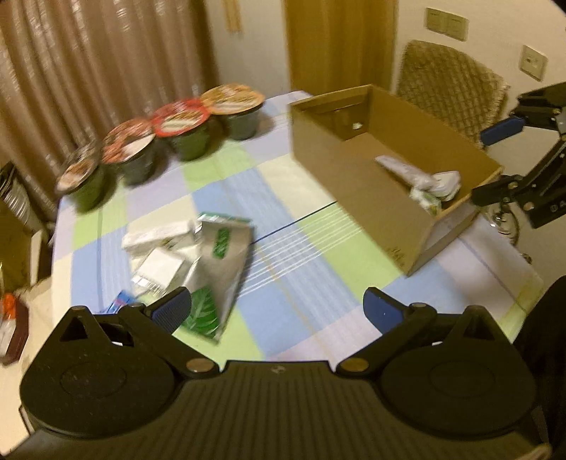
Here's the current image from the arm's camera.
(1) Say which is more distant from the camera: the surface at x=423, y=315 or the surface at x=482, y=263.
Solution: the surface at x=482, y=263
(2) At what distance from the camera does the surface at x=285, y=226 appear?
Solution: 43 centimeters
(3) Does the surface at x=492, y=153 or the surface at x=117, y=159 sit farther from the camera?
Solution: the surface at x=492, y=153
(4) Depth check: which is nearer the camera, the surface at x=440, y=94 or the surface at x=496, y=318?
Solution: the surface at x=496, y=318
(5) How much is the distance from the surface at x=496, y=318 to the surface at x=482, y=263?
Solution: 10 centimeters
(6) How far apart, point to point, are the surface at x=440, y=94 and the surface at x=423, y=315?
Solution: 97 centimeters
